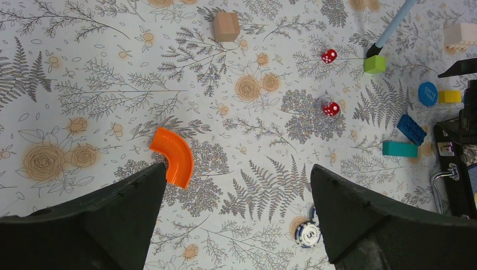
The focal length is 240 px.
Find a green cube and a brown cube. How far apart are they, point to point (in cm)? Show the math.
Green cube: at (374, 63), depth ≈ 42.9 cm
Brown cube: at (225, 21), depth ≈ 33.6 cm
Difference across the image ≈ 26.3 cm
Depth difference = 42.9 − 33.6 = 9.3 cm
Total distance = √(difference across the image² + depth difference²) = √(26.3² + 9.3²) = 27.9 cm
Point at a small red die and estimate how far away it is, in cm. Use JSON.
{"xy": [328, 56], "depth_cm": 40.6}
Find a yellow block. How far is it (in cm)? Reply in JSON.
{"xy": [449, 95], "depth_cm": 50.3}
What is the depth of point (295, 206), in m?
0.39
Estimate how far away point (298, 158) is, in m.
0.39
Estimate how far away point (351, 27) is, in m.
0.45
